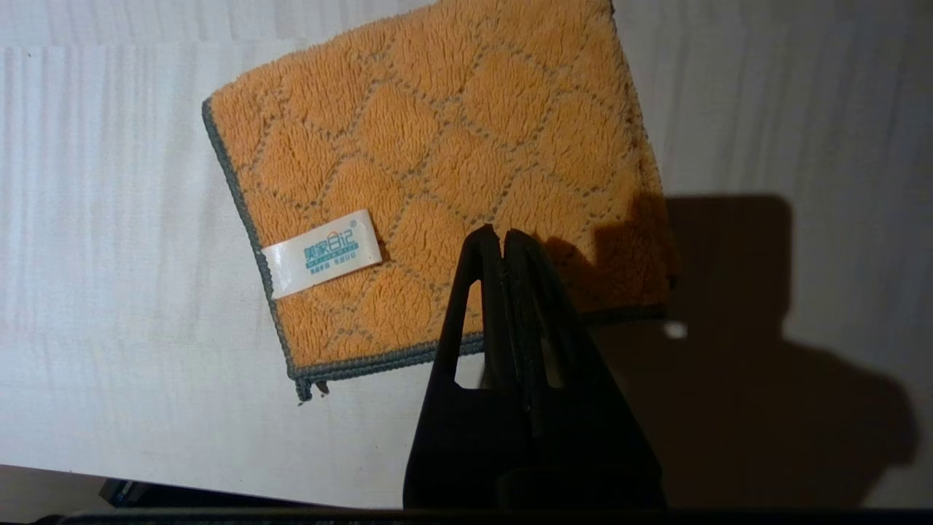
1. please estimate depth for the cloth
~18.0 cm
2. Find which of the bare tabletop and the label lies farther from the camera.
the bare tabletop
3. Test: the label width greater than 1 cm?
yes
